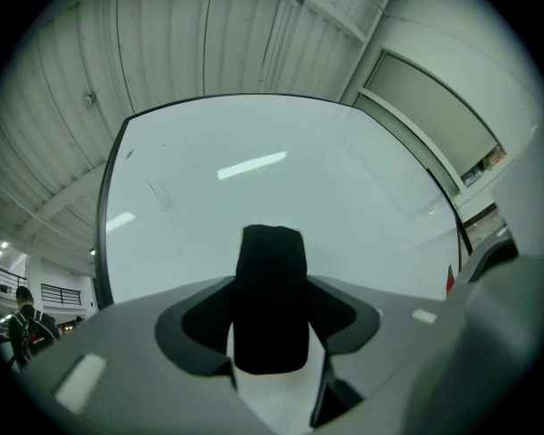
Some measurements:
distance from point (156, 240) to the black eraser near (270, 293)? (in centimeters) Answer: 11.4 cm
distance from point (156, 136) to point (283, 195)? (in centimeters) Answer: 23.5 cm
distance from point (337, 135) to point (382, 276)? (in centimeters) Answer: 31.0 cm
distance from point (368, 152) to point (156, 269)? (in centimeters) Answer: 44.5 cm
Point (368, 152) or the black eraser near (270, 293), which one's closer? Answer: the black eraser near (270, 293)
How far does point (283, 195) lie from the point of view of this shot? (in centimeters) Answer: 15.5 cm
